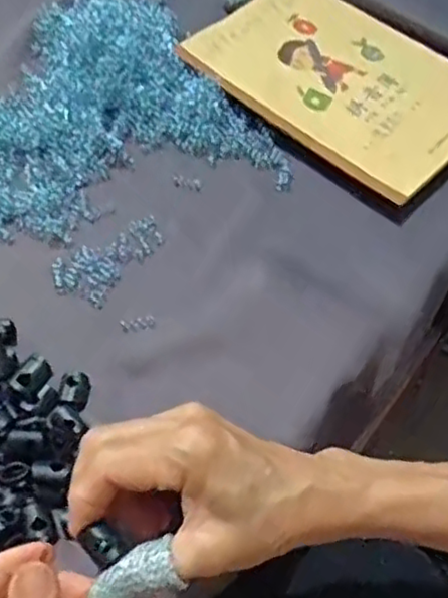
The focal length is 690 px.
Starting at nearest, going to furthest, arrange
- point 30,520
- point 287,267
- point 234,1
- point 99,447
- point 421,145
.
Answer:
point 99,447, point 30,520, point 287,267, point 421,145, point 234,1

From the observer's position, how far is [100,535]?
0.301 m

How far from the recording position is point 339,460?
12.55 inches

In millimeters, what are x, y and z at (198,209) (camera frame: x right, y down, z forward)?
(-16, -58, 471)

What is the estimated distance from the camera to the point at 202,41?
55.1 centimetres

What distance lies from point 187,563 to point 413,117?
36.3cm

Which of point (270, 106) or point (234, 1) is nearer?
point (270, 106)

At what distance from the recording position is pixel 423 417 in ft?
3.399

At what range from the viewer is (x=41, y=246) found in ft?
1.491

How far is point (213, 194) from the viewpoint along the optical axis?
1.564ft

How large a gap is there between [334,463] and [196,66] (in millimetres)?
333

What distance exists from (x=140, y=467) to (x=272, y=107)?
1.017 feet

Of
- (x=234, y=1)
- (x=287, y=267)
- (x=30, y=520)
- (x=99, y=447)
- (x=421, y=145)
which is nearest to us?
(x=99, y=447)

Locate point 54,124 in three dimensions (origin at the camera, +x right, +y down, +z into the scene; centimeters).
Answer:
(-11.4, -11.7, 50.1)

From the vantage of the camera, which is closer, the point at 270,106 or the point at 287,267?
the point at 287,267

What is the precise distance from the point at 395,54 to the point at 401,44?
0.012 m

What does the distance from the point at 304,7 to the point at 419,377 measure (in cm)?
58.5

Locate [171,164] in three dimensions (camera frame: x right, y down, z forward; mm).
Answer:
(-35, -90, 494)

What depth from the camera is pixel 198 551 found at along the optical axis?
284 mm

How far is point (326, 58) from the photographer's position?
0.545 m

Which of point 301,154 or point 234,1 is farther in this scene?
point 234,1

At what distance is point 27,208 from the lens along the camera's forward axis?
1.539 feet
